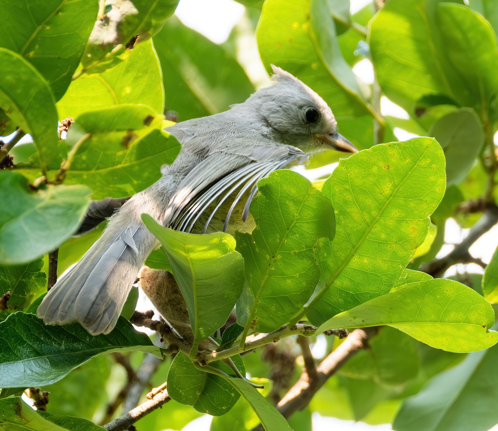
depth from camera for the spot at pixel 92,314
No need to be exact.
about 25 cm
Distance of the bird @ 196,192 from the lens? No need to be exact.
about 32 cm
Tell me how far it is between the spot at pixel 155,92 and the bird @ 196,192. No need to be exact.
about 4 cm
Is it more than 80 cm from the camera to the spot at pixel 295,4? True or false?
false
